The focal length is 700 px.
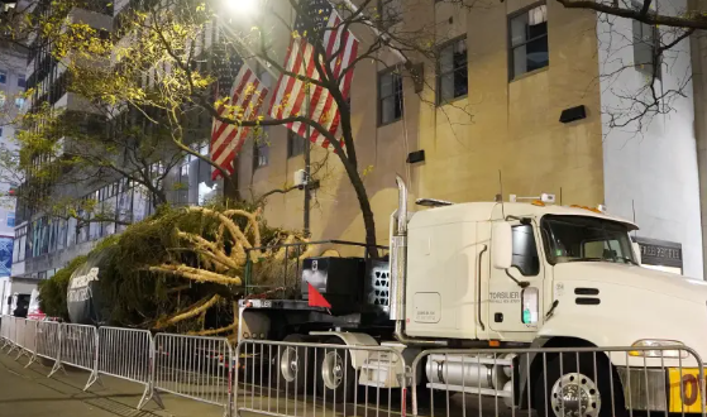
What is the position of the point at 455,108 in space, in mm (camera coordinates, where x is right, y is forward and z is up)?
(2758, 18769, 2705)

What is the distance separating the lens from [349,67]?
18091mm

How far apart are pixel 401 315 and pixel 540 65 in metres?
9.32

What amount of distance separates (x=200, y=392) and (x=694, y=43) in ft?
47.9

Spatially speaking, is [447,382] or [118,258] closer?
[447,382]

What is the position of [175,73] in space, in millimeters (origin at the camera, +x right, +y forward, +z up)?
(-5161, 20534, 3906)

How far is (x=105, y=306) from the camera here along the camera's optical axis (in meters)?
16.6

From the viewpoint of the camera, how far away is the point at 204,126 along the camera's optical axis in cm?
3116

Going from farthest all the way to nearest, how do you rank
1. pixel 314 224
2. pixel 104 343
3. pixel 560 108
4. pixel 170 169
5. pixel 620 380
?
pixel 170 169 > pixel 314 224 > pixel 560 108 > pixel 104 343 > pixel 620 380

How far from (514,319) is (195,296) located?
8.86 metres

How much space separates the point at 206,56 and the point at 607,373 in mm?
24037

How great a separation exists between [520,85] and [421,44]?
3656 mm

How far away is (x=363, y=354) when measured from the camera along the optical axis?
34.1 feet

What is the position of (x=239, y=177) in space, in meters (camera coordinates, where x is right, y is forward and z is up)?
(-4.69, 29.19, 1.28)

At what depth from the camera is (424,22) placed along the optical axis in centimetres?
2005

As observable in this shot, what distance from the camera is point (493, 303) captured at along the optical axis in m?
9.08

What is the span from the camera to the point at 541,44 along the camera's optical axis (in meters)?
16.9

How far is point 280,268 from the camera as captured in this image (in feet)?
46.2

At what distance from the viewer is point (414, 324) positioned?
32.4 feet

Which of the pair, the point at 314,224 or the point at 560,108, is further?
the point at 314,224

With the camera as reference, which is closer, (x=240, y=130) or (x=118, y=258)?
(x=118, y=258)

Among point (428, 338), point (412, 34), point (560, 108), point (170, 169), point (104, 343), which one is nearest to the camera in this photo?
point (428, 338)

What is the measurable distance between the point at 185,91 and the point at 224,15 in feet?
9.45
